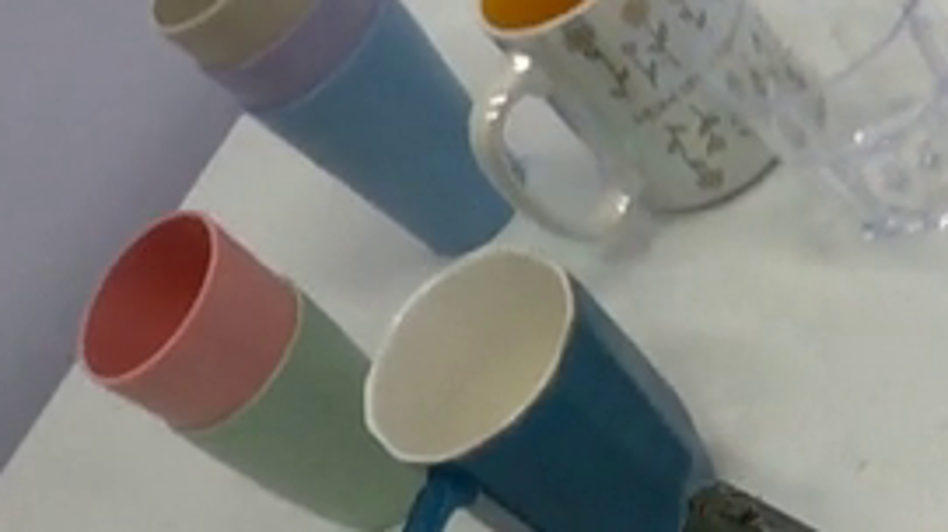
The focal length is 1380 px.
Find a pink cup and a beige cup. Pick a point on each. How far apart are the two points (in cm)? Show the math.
Pink cup: pixel (183, 334), depth ≈ 50.7 cm
Beige cup: pixel (215, 5), depth ≈ 56.3 cm
Offset in the image plane ≈ 13.3 cm
Depth offset = 56.3 - 50.7 = 5.6 cm
Straight-line distance = sqrt(offset in the image plane^2 + depth offset^2) = sqrt(13.3^2 + 5.6^2) = 14.4 cm
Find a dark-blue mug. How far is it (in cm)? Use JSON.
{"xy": [512, 386], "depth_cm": 45.0}
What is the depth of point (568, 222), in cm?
56.1
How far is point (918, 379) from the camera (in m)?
0.46
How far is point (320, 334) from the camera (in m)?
0.55
